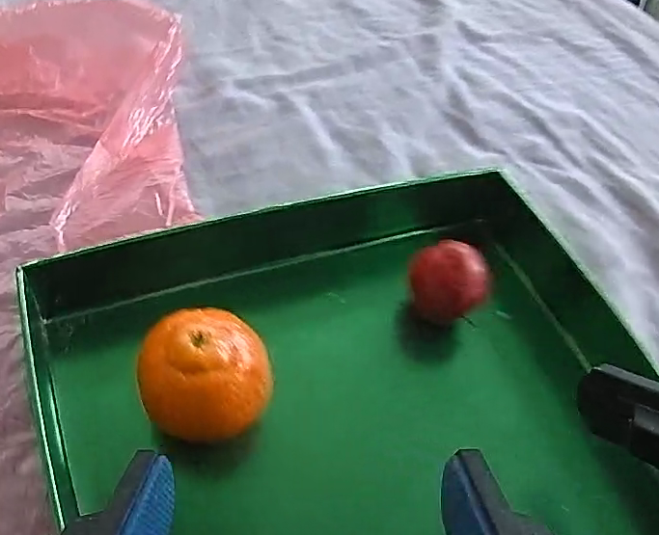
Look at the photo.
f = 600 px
1. Estimate the camera's range to the spot at pixel <420, 205>.
[A] 141mm
[B] 517mm
[C] 270mm
C
2. I'd like to know the distance between the spot at pixel <157, 180> and the spot at pixel <235, 532>.
[A] 334mm
[B] 42mm
[C] 84mm
[D] 168mm
D
3. Ranking the spot at pixel <63, 361> and the spot at pixel <235, 532> by distance from the camera, which comes out farther?
[A] the spot at pixel <235, 532>
[B] the spot at pixel <63, 361>
B
4. From this vantage point, how far off is the spot at pixel <339, 464>?
[A] 199mm
[B] 329mm
[C] 896mm
[D] 543mm
A
5. In this picture, how far from the camera is the spot at pixel <157, 180>?
[A] 273mm
[B] 506mm
A
